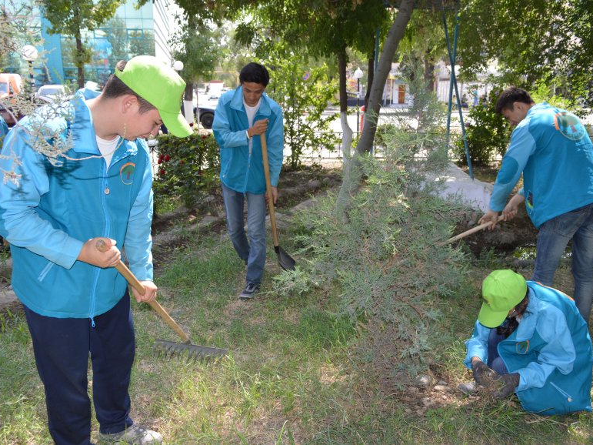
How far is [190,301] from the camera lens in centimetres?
431

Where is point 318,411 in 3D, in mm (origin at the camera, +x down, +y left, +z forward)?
(1012, -116, 2871)

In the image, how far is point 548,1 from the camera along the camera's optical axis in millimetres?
7685

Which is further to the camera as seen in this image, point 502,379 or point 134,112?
point 502,379

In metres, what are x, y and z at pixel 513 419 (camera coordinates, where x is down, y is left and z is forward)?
(1.03, -1.13, 2.78)

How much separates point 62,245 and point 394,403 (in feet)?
6.26

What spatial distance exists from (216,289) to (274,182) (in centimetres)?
103

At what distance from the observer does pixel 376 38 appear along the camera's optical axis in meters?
7.07

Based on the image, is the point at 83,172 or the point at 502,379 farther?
the point at 502,379

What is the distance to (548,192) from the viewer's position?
11.1 ft

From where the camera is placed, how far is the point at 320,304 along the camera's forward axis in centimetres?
423

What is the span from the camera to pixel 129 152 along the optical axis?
2214 mm

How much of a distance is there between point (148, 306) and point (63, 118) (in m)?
2.51

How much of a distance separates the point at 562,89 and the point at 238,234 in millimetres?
6535

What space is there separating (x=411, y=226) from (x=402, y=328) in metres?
0.53

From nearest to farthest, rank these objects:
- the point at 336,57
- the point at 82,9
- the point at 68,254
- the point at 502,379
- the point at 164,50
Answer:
1. the point at 68,254
2. the point at 502,379
3. the point at 336,57
4. the point at 82,9
5. the point at 164,50

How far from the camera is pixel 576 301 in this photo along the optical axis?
362cm

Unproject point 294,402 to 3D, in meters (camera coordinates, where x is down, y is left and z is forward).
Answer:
(0.99, 0.01, 2.96)

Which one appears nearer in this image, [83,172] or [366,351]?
[83,172]

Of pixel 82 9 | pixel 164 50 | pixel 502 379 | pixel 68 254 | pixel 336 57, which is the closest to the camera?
pixel 68 254

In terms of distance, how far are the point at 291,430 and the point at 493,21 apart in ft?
23.5

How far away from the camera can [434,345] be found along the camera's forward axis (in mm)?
2930

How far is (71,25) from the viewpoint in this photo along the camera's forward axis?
12488 mm
